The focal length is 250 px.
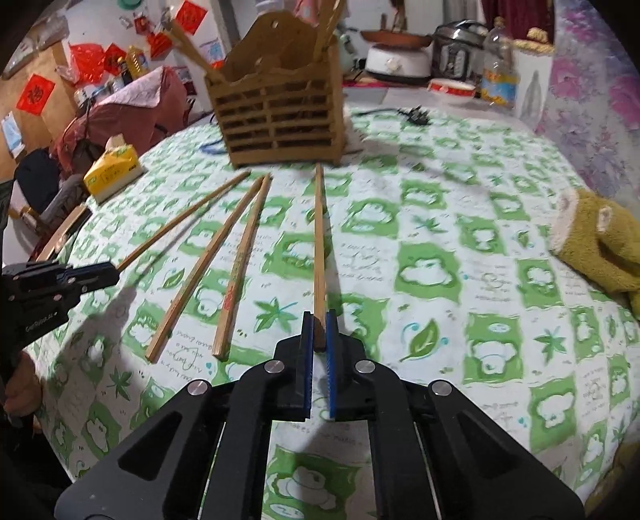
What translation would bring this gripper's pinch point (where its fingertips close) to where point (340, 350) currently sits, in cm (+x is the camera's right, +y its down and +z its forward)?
(0.7, -0.1, -4.0)

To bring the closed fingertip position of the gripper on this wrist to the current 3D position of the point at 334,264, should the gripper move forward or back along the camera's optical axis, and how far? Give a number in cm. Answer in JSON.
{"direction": "forward", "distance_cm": 3.7}

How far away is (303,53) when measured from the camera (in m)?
0.214

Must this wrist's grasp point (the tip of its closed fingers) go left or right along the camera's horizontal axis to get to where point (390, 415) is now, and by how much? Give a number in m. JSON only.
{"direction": "right", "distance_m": 0.018}

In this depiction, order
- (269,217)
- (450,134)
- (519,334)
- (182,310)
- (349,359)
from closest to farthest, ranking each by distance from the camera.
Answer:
1. (349,359)
2. (519,334)
3. (182,310)
4. (269,217)
5. (450,134)

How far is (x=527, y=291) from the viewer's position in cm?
12.7

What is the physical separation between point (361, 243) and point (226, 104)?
220 millimetres

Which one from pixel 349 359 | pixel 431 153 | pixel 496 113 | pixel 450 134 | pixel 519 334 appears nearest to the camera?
pixel 349 359

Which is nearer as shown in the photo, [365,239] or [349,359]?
[349,359]

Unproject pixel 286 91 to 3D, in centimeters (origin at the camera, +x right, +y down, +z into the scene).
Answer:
(-3.5, -16.9, 21.0)

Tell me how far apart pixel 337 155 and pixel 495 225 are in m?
0.179

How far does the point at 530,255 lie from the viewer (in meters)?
0.145

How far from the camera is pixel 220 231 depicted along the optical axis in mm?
204

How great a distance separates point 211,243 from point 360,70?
87.9 cm

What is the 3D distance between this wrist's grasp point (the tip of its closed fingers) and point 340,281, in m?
0.036

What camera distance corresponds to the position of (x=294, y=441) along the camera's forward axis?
0.307 ft

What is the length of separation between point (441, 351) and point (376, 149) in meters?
0.247

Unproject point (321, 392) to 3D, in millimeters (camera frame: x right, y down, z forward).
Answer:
(1, 68, 110)

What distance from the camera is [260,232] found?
200 millimetres

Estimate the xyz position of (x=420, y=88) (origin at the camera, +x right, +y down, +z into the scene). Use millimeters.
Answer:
(320, -537, 604)

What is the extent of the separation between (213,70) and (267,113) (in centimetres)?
8.6

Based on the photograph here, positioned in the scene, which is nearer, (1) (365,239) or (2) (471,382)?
(2) (471,382)

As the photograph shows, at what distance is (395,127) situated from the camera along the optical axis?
1.096 ft

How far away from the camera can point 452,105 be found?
464 millimetres

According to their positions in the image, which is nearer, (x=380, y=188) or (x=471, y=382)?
(x=471, y=382)

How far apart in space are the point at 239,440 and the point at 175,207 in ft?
0.897

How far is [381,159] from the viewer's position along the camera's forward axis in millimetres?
259
